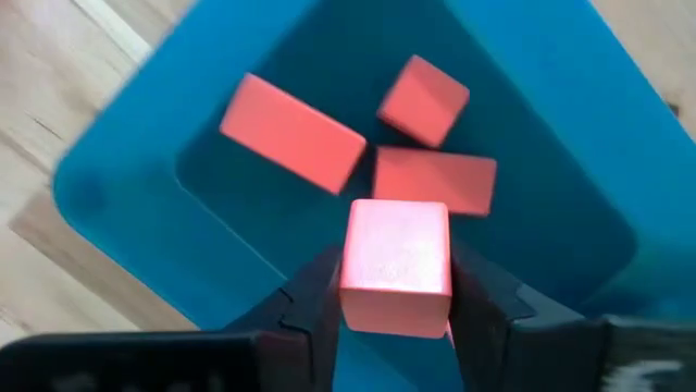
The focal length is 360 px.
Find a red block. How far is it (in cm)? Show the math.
Position in the image: (426, 99)
Endpoints: (406, 132), (443, 73)
Apparent size = √((443 − 406)² + (132 − 73)²) = 70 px
Actual size ≈ 3.0 cm
Depth = focal length × actual size / apparent size = 360 × 3.0 / 70 = 15.4 cm
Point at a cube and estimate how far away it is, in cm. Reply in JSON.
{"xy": [395, 270], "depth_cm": 8.9}
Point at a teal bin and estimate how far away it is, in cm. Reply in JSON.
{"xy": [209, 221], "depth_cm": 19.7}
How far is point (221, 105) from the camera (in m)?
0.18
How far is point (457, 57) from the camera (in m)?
0.18
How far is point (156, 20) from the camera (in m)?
0.18
